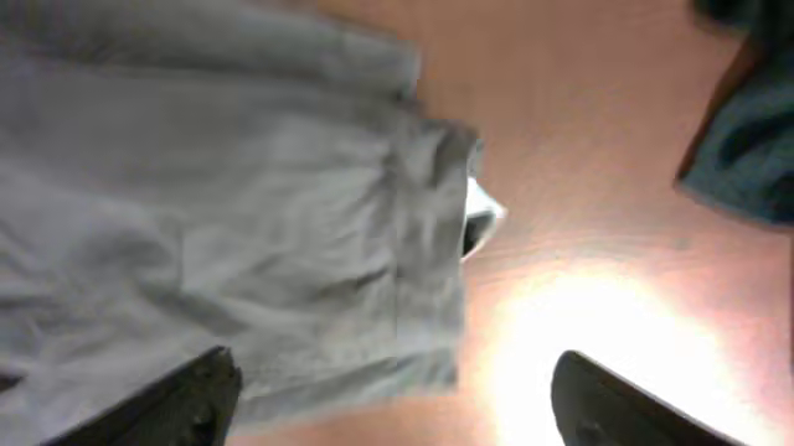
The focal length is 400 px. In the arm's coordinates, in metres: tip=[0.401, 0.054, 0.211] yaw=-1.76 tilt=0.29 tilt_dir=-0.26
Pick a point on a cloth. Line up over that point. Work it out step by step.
Cloth: at (232, 197)
Spot straight below the gripper: (388, 225)
Gap right in the picture ≈ -0.119 m
Gap up in the picture ≈ 0.022 m
Picture right, in the arm's axes = (cos(yaw), sin(yaw)) = (cos(-1.76), sin(-1.76)) = (-0.188, -0.982)
Picture up, in the arm's axes = (-sin(yaw), cos(yaw)) = (0.982, -0.188)
Move = gap right × picture right + gap up × picture up = -0.119 × (-0.188, -0.982) + 0.022 × (0.982, -0.188) = (0.044, 0.113) m
Goal = tip + move = (0.401, 0.054) + (0.044, 0.113) = (0.445, 0.167) m
Distance to move = √(0.044² + 0.113²) = 0.121 m
Already lined up (within 0.02 m)? 0.121 ≥ 0.02, so no
